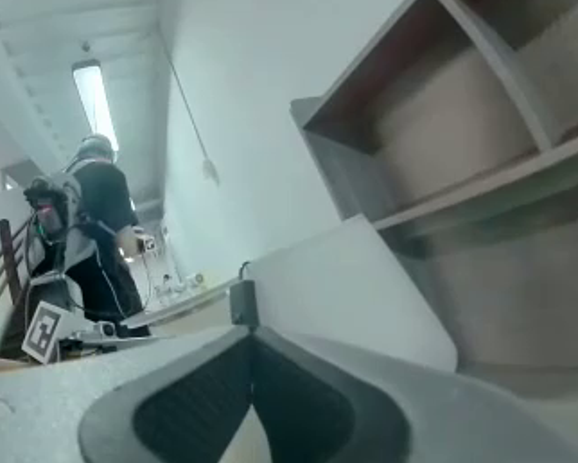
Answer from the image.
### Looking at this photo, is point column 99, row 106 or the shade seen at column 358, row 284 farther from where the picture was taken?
point column 99, row 106

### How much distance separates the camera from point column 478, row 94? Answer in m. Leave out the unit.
0.319

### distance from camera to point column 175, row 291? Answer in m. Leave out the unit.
1.374

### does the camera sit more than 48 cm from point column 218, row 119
Yes.

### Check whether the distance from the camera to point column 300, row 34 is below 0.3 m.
No.

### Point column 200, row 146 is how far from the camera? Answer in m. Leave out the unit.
1.427

